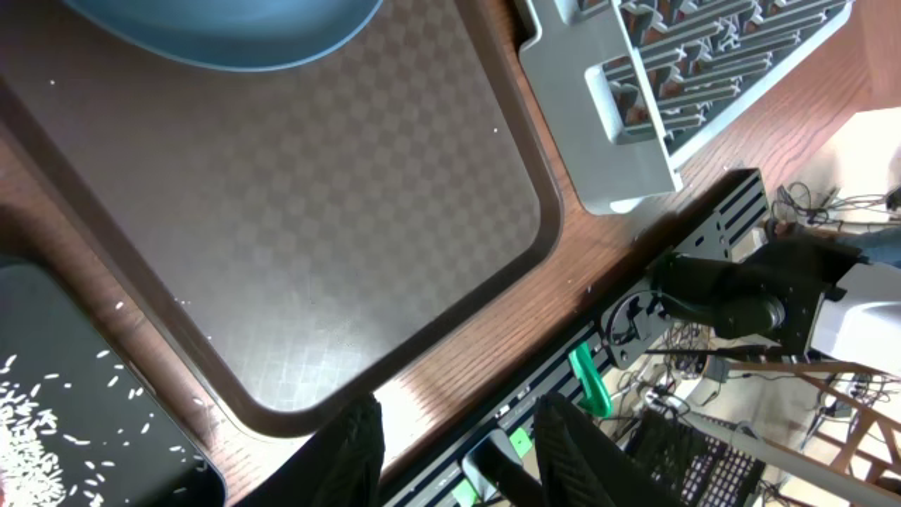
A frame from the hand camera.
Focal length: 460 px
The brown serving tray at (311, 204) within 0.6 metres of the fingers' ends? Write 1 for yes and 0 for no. 1
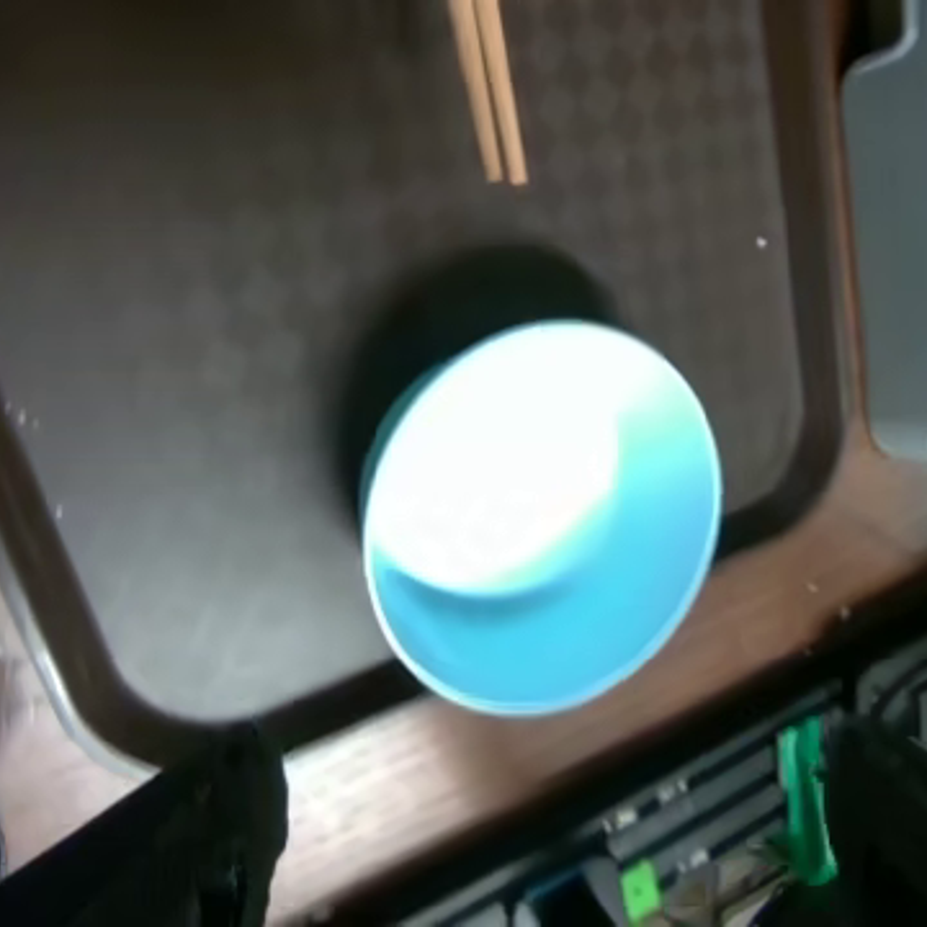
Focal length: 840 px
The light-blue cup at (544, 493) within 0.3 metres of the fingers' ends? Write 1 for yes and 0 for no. 1
